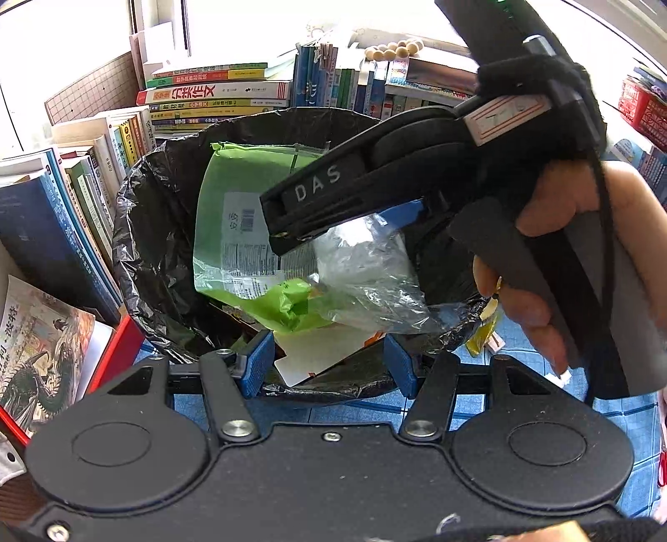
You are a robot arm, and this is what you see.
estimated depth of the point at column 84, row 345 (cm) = 27.6
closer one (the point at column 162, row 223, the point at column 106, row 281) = point at column 162, row 223
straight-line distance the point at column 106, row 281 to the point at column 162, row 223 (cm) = 19.2
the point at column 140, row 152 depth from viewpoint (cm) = 41.3
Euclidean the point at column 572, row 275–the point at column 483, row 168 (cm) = 5.0
